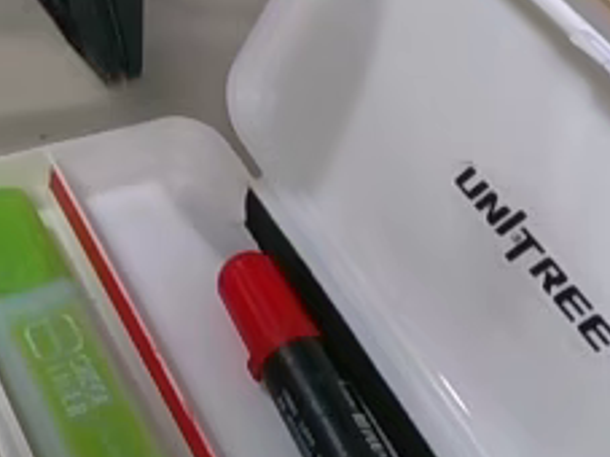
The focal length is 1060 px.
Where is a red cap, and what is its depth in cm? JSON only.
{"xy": [264, 307], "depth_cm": 25.9}
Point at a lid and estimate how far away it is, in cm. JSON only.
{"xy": [509, 213], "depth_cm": 23.4}
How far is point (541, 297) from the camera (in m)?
0.226
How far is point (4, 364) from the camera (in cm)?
24.6
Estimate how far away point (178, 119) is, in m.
0.315
